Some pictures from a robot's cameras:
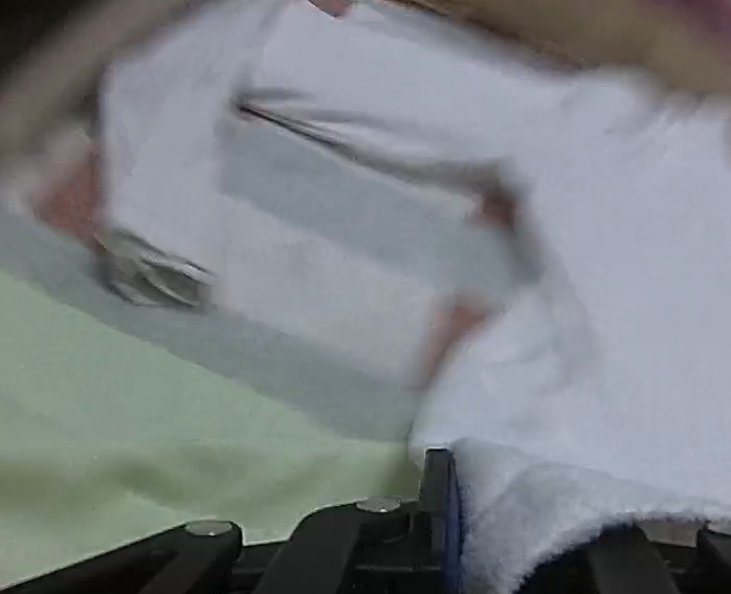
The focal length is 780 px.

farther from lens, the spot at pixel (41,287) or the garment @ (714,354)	The garment @ (714,354).
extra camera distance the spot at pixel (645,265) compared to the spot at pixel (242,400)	14.1 centimeters.
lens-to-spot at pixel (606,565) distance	8.4 centimeters.
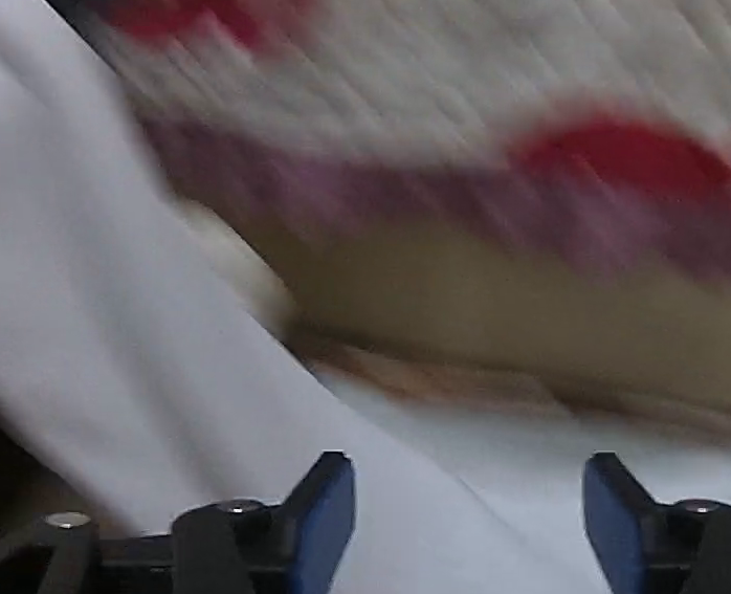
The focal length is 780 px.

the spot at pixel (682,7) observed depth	33.8 centimeters.
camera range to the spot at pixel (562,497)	38.3 centimeters.
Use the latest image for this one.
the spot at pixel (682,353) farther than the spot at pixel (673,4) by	8.4 centimeters.
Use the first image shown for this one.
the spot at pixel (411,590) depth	9.2 centimeters.
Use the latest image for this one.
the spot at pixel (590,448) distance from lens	41.4 centimeters.
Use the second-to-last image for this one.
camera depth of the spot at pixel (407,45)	55.6 centimeters.
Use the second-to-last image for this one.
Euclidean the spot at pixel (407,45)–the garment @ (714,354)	31.1 centimeters.
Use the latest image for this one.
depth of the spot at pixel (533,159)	39.4 centimeters.
